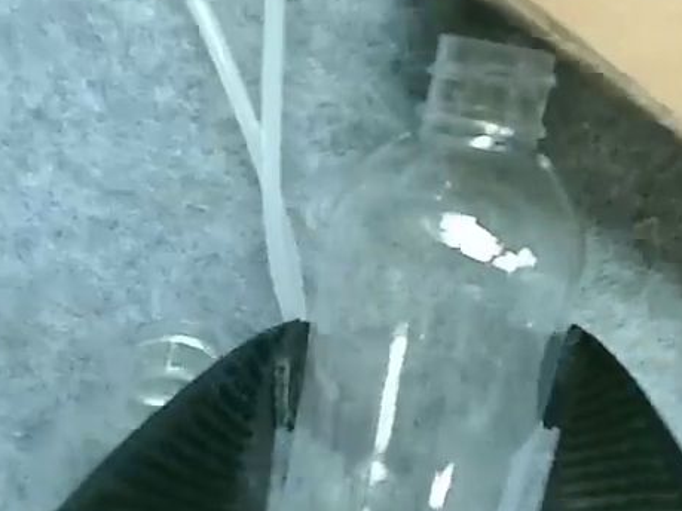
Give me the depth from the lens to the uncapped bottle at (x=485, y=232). Its depth is about 0.111 meters.
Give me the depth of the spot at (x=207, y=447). Its depth is about 0.096 meters.
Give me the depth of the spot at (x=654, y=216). Its depth is about 0.119 meters.
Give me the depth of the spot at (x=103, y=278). Its depth is about 0.136 meters.
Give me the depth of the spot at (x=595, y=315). Its depth is about 0.128 meters.
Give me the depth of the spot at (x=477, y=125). Its depth is about 0.107 meters.
